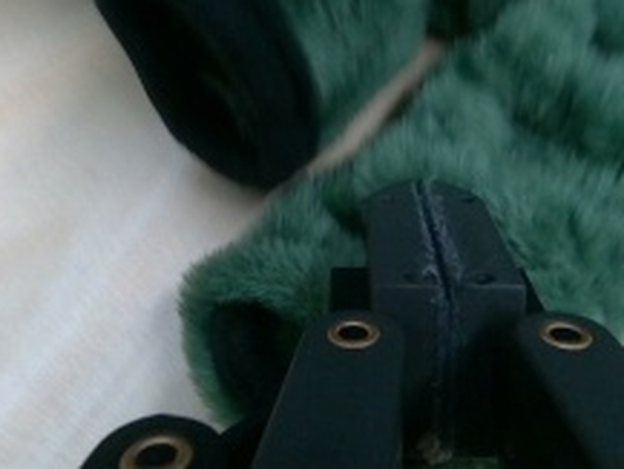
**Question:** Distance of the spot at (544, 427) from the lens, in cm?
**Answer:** 6.2 centimeters

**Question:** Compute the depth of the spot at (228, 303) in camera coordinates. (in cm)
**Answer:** 9.2 centimeters

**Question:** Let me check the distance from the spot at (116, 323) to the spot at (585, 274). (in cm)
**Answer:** 8.2 centimeters

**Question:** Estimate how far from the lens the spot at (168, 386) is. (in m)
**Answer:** 0.114 meters

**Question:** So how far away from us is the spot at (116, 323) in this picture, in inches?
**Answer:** 4.7 inches

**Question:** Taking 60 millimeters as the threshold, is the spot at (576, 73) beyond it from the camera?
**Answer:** yes

